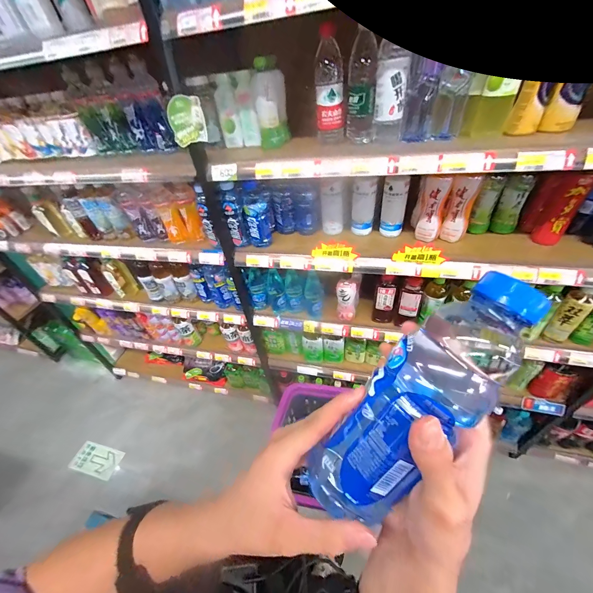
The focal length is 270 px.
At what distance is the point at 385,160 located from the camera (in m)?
0.595

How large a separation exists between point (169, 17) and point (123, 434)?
6.711ft

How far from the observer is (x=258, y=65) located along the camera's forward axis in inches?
24.81

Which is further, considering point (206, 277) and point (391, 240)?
point (206, 277)

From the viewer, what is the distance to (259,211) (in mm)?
815

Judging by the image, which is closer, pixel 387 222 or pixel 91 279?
pixel 387 222

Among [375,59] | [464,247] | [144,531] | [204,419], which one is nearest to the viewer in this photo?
[144,531]

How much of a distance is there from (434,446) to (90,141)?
3.850ft

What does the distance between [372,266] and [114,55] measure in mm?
864

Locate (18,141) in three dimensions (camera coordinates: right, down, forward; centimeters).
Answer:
(-94.7, -52.7, 92.5)

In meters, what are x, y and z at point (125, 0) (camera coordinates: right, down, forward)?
(-0.345, -0.597, 0.547)

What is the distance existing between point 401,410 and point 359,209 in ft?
2.443

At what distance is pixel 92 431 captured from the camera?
5.691 feet

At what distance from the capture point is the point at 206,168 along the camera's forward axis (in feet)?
2.319

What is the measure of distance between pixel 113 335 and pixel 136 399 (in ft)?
1.671

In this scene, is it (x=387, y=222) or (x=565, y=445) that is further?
(x=565, y=445)

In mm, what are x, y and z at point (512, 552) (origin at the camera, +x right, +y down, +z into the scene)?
(944, 1118, 1186)

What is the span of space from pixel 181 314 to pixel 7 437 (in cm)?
165.2

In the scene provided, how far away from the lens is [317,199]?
2.799 feet

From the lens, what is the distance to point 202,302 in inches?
47.86

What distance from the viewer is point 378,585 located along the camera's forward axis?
0.221 metres

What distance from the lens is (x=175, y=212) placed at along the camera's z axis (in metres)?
0.887

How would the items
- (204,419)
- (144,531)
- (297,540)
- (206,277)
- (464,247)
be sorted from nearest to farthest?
(297,540), (144,531), (464,247), (206,277), (204,419)
